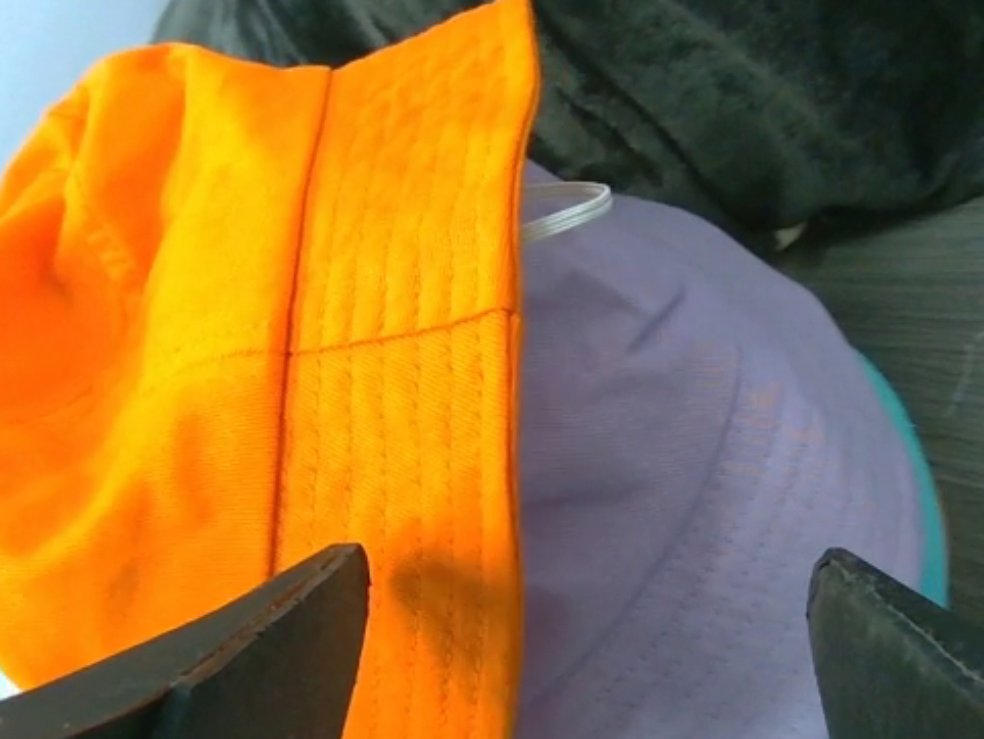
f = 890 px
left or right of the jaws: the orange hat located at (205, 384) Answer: left
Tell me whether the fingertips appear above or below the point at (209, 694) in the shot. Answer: above
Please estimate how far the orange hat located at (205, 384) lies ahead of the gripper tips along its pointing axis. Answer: 3.5 centimeters
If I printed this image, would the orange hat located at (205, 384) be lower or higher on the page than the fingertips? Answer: higher
